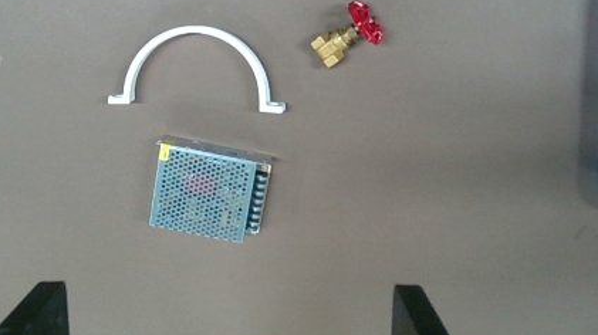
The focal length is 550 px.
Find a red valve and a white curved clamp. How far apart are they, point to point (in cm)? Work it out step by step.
Red valve: at (365, 22), depth ≈ 56.7 cm
White curved clamp: at (120, 100), depth ≈ 61.9 cm
Gap across the image ≈ 27.8 cm
Depth gap = 61.9 - 56.7 = 5.2 cm
Total distance = √(gap across the image² + depth gap²) = √(27.8² + 5.2²) = 28.3 cm
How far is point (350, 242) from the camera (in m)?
0.655
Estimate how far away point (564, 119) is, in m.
0.612
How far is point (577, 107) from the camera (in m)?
0.609
